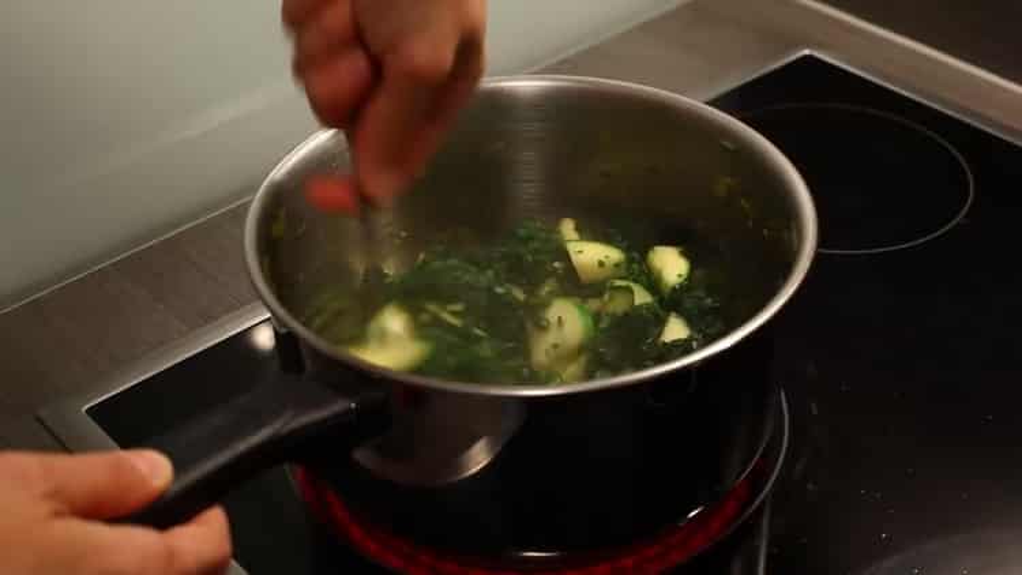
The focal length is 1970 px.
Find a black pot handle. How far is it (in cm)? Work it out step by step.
Pixel: (256, 439)
Endpoints: (120, 521), (382, 387)
Size in pixels = √((382 - 120)² + (521 - 387)²) = 294 px
Physical size ≈ 9.2 cm
Distance = focal length × physical size / size in pixels = 1970 × 9.2 / 294 = 61.6 cm
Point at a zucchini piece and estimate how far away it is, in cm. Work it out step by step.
Pixel: (391, 341)
Endpoints: (365, 333), (429, 350)
Size in pixels = √((429 - 365)² + (350 - 333)²) = 66 px
Physical size ≈ 2.5 cm
Distance = focal length × physical size / size in pixels = 1970 × 2.5 / 66 = 74.6 cm
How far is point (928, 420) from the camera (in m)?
0.755
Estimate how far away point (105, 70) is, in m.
0.828
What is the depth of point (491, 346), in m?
0.740
